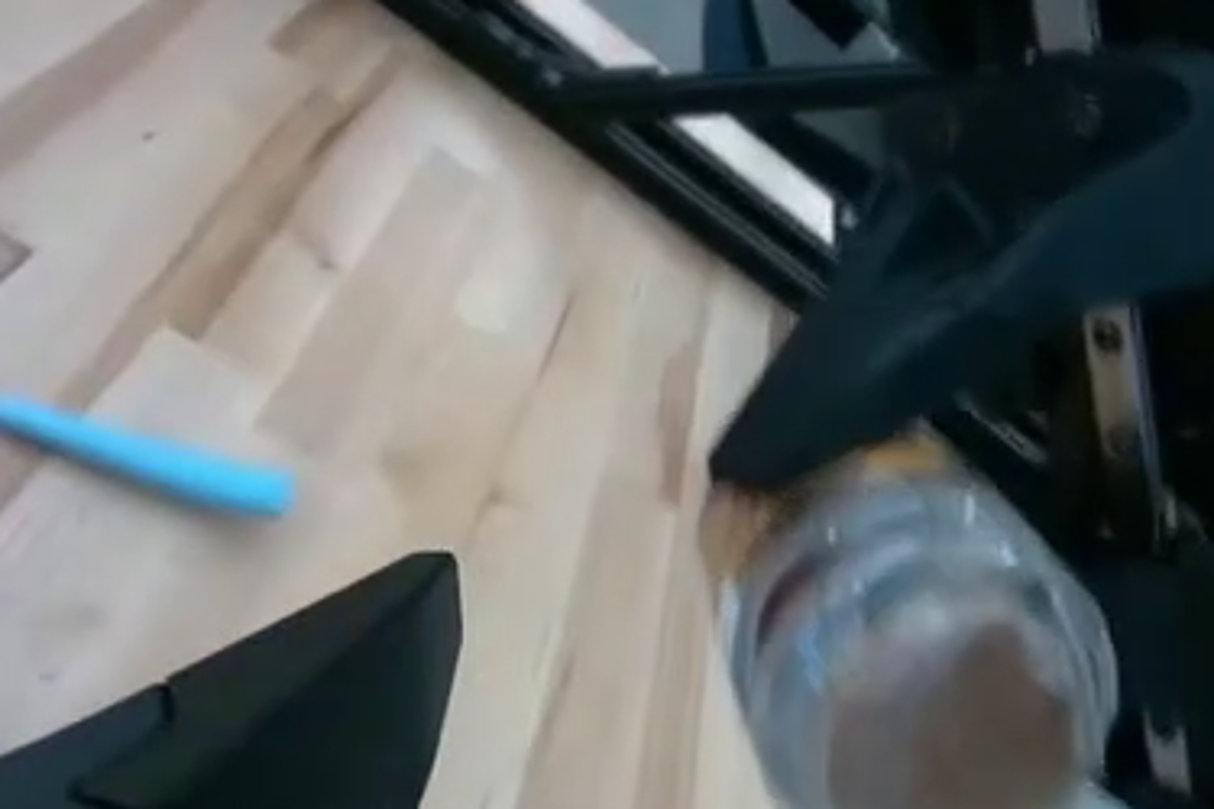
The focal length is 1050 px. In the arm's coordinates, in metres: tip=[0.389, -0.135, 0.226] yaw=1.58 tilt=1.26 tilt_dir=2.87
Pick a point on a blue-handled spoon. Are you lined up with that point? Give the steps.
Blue-handled spoon: at (4, 412)
Spot straight below the gripper: (818, 589)
Error right in the image ≈ -0.093 m
Error up in the image ≈ 0.153 m
Image right, in the arm's axes = (cos(yaw), sin(yaw)) = (cos(1.58), sin(1.58)) = (-0.009, 1.000)
Image up, in the arm's axes = (-sin(yaw), cos(yaw)) = (-1.000, -0.009)
Move = error right × image right + error up × image up = -0.093 × (-0.009, 1.000) + 0.153 × (-1.000, -0.009) = (-0.152, -0.094) m
Target = tip + move = (0.389, -0.135) + (-0.152, -0.094) = (0.237, -0.229) m
Distance to move = √((-0.152)² + (-0.094)²) = 0.179 m
Lined up (within 0.02 m)? 0.179 ≥ 0.02, so no
